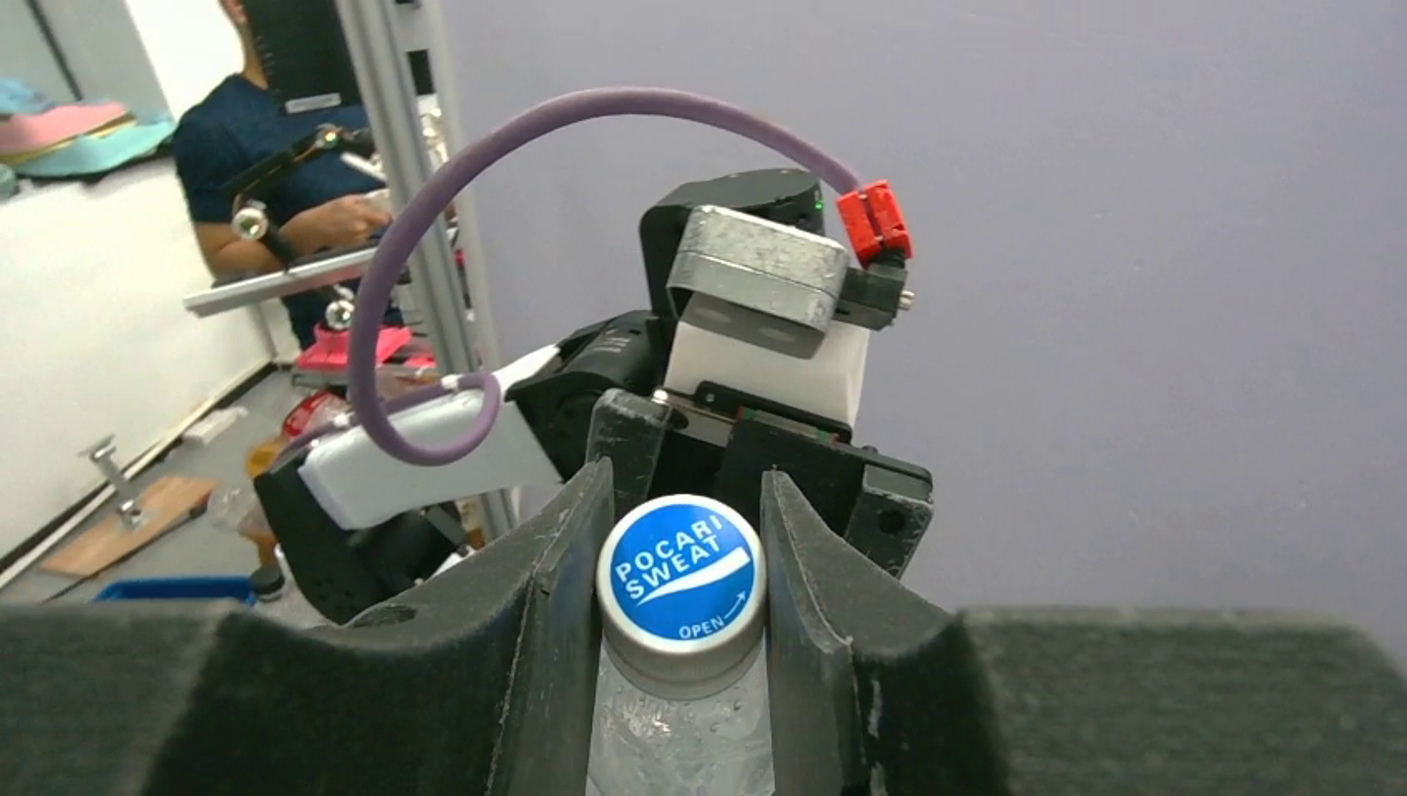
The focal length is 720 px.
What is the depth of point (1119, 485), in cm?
65.8
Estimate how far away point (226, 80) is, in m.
1.385
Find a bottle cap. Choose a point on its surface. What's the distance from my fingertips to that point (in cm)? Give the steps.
Where the fingertips would meet: at (688, 485), depth ~ 14.9 cm
Bottle cap: at (681, 571), depth ~ 11.6 cm
Forward = object depth - fingertip depth = 11.6 - 14.9 = -3.3 cm
Right of the fingertips ~ 0.0 cm
Down from the fingertips ~ 1.0 cm
Distance = sqrt(forward**2 + right**2 + down**2) = sqrt((-3.3)**2 + 0.0**2 + 1.0**2) = 3.4 cm
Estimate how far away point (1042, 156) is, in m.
0.546
